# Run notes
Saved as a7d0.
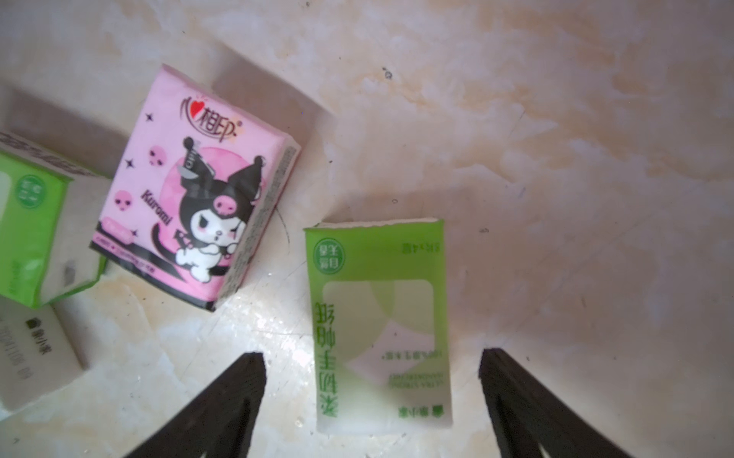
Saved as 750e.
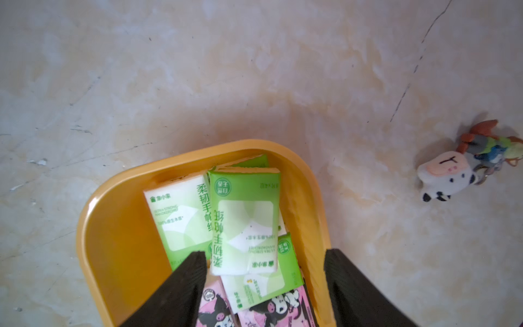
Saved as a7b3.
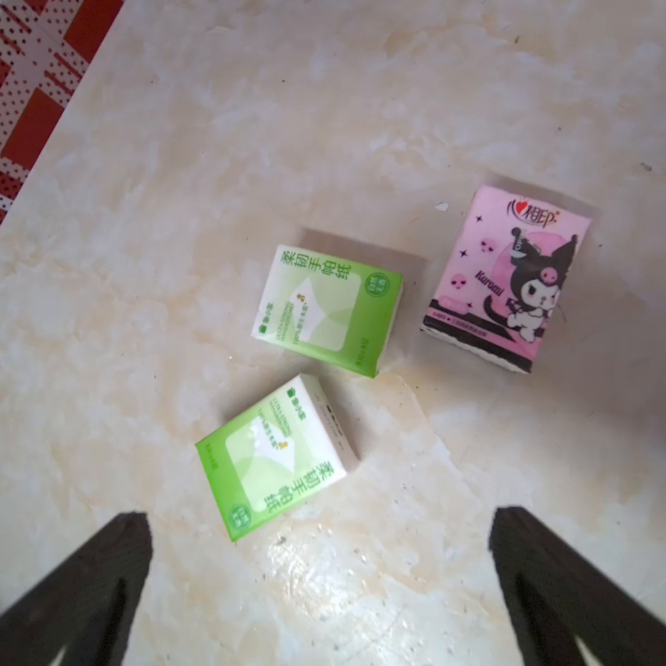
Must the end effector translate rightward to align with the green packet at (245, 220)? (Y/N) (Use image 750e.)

N

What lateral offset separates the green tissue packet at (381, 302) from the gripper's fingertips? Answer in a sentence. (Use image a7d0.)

The lateral move that lines the hand up with the green tissue packet at (381, 302) is 0.4 centimetres to the right.

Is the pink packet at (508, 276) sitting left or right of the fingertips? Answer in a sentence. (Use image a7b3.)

The lateral correction needed for the pink packet at (508, 276) is to the right.

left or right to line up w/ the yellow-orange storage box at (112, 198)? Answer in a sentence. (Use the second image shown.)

Relative to the gripper, the yellow-orange storage box at (112, 198) is on the left.

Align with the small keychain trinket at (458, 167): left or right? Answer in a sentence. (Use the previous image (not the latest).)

To bring the tool in line with the small keychain trinket at (458, 167), nudge it right.

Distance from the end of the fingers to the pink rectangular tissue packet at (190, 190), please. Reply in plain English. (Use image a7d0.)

Straight-line range from the fingertips to the pink rectangular tissue packet at (190, 190): 9.0 centimetres.

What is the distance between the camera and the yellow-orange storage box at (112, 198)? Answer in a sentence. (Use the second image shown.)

Along the camera's viewing axis, the yellow-orange storage box at (112, 198) is 12.3 centimetres out.

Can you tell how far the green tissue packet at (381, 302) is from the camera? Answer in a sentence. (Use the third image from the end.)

The depth of the green tissue packet at (381, 302) is 9.0 centimetres.

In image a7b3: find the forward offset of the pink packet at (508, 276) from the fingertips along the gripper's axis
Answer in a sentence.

Along the tool axis, the pink packet at (508, 276) sits beyond the tool tip by 10.3 centimetres.

